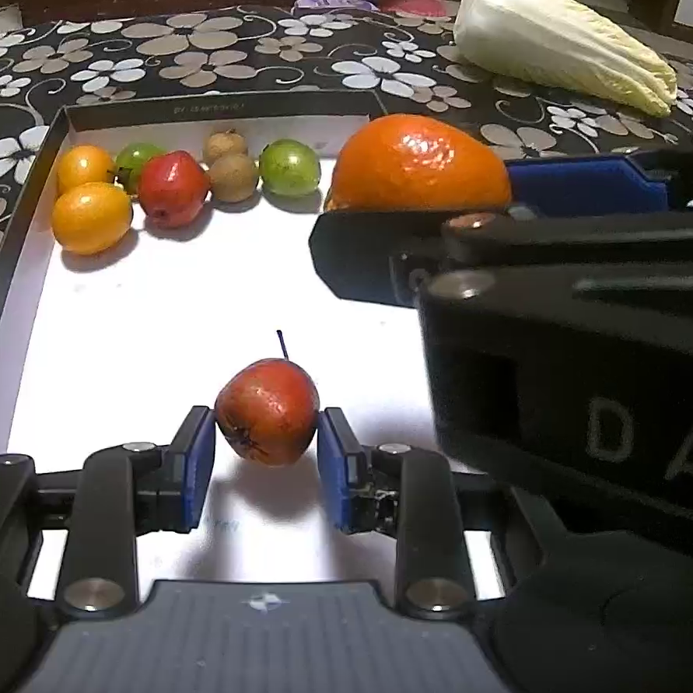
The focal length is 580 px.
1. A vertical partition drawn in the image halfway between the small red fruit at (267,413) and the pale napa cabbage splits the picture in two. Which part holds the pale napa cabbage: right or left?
right
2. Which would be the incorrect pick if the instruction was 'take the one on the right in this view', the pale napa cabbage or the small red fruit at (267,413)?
the small red fruit
